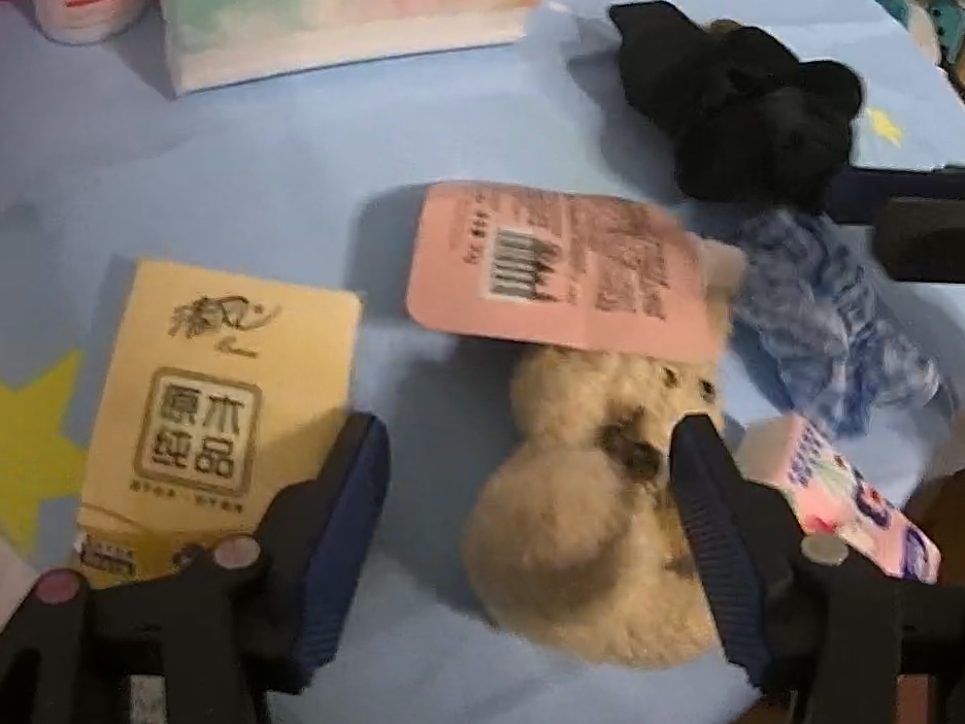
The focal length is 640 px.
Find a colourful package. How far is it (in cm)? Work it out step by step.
Location: (508, 263)
Opposite edges: (414, 250), (703, 286)
Apparent size = √((703 − 414)² + (286 − 250)²) = 291 px
True size ≈ 7.2 cm
Distance from the camera = focal length × true size / apparent size = 640 × 7.2 / 291 = 15.8 cm
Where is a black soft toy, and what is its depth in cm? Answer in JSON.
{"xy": [760, 124], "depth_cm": 18.6}
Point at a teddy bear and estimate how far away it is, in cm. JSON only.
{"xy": [577, 548], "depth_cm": 11.0}
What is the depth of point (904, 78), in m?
0.36
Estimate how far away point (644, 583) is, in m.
0.12
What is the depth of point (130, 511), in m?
0.09
